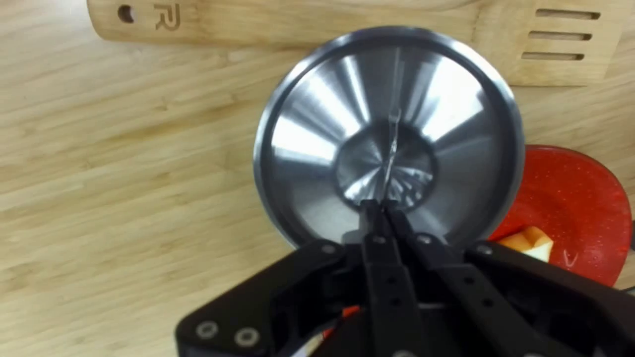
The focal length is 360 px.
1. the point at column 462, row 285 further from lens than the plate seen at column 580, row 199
no
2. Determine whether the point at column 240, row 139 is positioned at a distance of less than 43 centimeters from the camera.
yes
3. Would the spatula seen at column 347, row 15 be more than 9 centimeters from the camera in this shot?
yes
